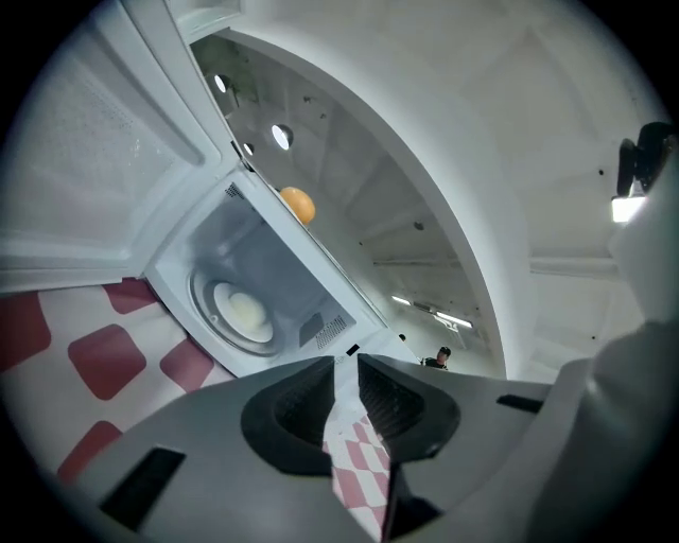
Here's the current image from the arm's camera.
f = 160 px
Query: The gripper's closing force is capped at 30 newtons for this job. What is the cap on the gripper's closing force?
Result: The closing force is capped at 30 newtons.
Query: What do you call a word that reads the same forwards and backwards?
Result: A word that reads the same both ways is called a palindrome.
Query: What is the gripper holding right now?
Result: The gripper doesn't appear to be holding anything.
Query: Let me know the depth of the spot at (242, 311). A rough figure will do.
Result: 28 centimetres
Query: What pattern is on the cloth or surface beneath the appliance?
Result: Red and white checks
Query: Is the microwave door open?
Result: Yes, the microwave door is open.
